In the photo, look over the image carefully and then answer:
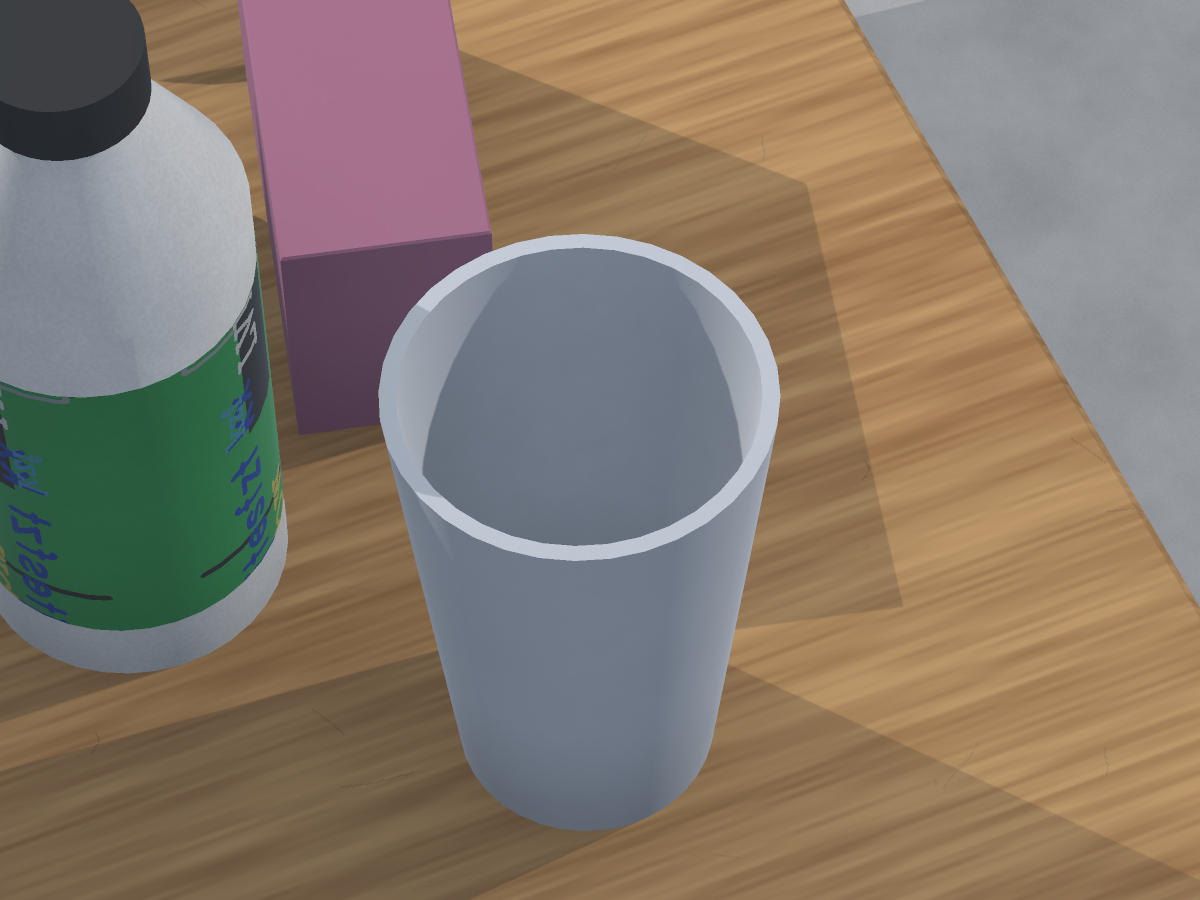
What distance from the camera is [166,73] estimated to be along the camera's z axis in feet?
3.27

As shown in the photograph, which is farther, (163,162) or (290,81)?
(290,81)

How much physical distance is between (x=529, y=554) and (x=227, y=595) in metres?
0.12

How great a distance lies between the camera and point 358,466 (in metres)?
0.94

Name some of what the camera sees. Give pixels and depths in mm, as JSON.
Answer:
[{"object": "cup", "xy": [580, 451], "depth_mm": 879}]

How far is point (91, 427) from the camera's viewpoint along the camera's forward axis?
84.7 cm

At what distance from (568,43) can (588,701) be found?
20.1 centimetres

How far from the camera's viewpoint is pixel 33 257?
2.694 feet

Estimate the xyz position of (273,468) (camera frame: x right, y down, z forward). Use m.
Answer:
(-0.061, 0.003, 0.900)

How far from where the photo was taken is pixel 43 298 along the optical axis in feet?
2.70

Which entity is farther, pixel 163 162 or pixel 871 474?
pixel 871 474

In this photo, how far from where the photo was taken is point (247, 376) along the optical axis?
0.86 meters

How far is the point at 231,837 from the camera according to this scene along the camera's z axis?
89.2 cm

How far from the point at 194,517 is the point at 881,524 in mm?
138

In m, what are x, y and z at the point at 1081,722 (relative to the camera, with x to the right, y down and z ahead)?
(0.090, 0.051, 0.905)

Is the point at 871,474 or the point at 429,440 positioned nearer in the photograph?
the point at 429,440

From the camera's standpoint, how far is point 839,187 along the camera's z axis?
3.210 feet

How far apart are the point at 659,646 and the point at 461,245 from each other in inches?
4.16
